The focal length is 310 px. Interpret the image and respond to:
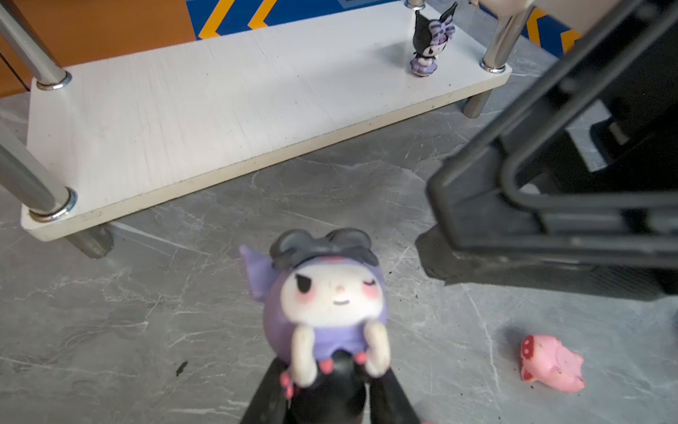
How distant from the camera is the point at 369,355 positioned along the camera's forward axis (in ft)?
0.259

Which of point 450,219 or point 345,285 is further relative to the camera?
point 345,285

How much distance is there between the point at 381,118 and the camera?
31.4cm

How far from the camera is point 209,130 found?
11.10 inches

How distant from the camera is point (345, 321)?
0.080 metres

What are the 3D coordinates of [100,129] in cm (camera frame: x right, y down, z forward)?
(-21.8, -7.0, 27.2)

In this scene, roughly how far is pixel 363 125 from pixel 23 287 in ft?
1.083

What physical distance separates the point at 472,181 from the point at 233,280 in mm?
255

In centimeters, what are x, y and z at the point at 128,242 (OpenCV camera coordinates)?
(-20.0, 2.7, 28.7)

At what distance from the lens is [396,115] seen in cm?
32.1

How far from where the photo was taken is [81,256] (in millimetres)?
277

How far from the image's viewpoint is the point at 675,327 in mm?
288

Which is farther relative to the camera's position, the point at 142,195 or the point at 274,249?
the point at 142,195

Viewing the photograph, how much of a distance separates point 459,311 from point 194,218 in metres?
0.263

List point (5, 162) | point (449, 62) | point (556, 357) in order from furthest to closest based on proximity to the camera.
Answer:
point (449, 62) > point (556, 357) > point (5, 162)

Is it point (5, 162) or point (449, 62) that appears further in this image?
point (449, 62)

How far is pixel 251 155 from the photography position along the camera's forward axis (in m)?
0.269

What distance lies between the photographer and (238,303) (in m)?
0.267

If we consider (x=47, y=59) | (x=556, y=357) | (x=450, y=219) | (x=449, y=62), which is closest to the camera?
(x=450, y=219)

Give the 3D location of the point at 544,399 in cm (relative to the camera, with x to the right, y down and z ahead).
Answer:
(15.8, 13.5, 24.9)

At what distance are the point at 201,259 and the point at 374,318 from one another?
0.800ft

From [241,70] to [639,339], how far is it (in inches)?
17.65

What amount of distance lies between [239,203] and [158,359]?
14.5 centimetres
